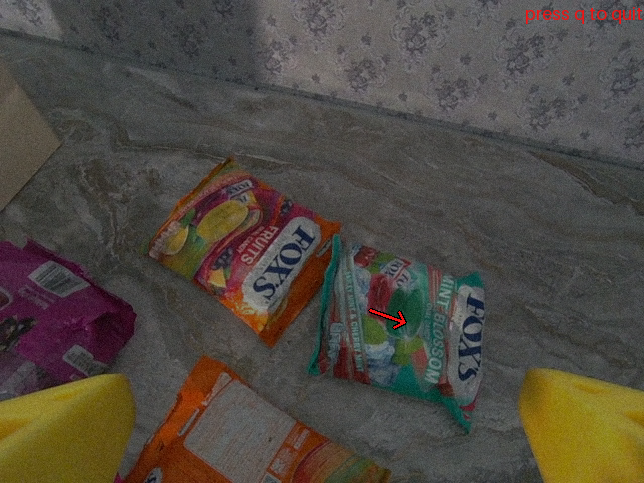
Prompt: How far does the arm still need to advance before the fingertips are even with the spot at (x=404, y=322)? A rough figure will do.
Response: 0.19 meters

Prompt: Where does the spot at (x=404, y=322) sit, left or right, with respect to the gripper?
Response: right

